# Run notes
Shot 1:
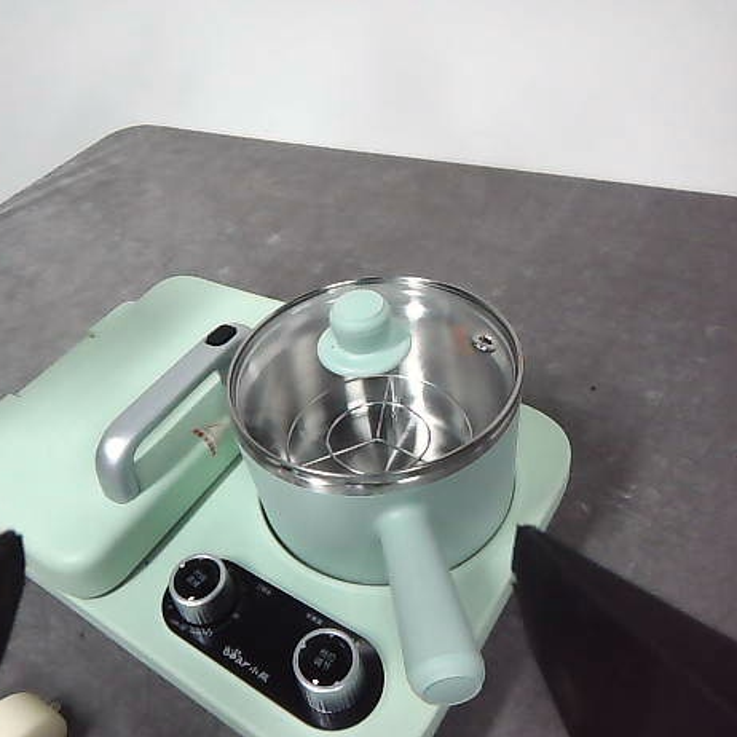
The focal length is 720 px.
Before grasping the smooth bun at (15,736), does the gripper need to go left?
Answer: yes
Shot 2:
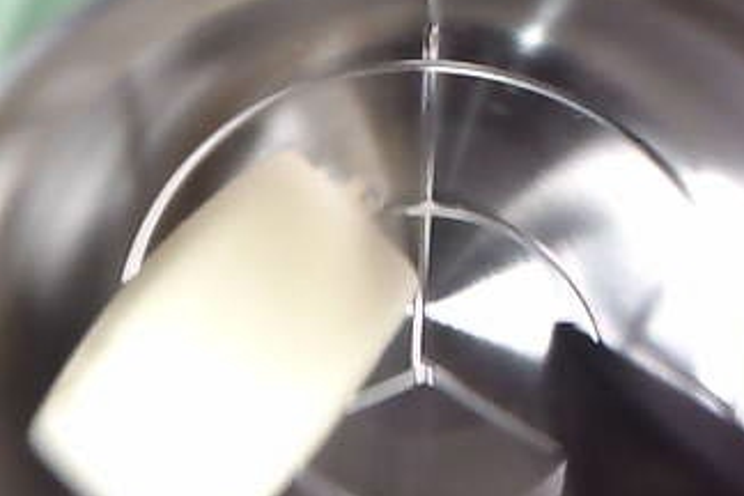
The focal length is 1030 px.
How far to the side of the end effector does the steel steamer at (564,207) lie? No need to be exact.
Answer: right 0.05m
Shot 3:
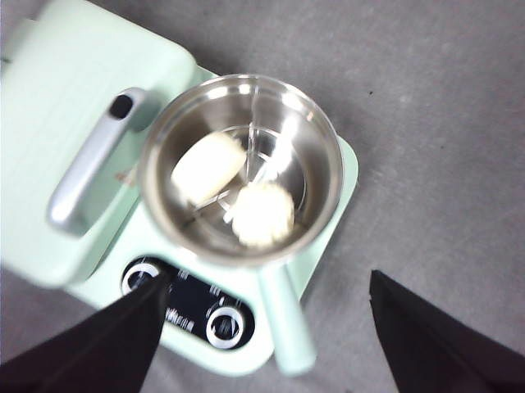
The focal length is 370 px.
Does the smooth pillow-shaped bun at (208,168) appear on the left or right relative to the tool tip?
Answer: left
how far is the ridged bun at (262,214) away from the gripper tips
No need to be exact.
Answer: roughly 0.17m
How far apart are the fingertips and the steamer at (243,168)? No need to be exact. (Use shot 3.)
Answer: roughly 0.20m
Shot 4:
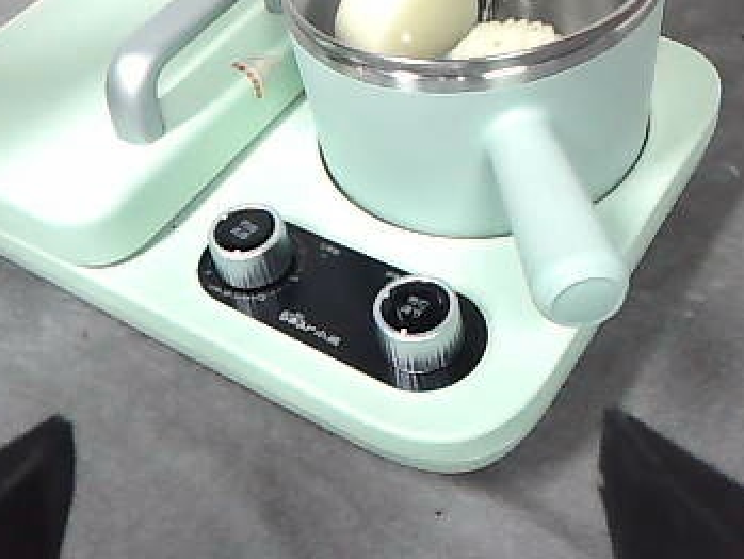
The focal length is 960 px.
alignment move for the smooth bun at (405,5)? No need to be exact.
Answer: right 0.03m; up 0.01m
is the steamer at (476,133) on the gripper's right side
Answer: yes
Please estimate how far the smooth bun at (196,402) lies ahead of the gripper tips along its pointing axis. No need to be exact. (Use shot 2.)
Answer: roughly 0.02m
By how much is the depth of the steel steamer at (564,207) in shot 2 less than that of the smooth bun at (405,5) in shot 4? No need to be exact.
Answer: 0.25m
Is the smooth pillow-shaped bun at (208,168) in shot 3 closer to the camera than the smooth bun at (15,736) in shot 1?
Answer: yes
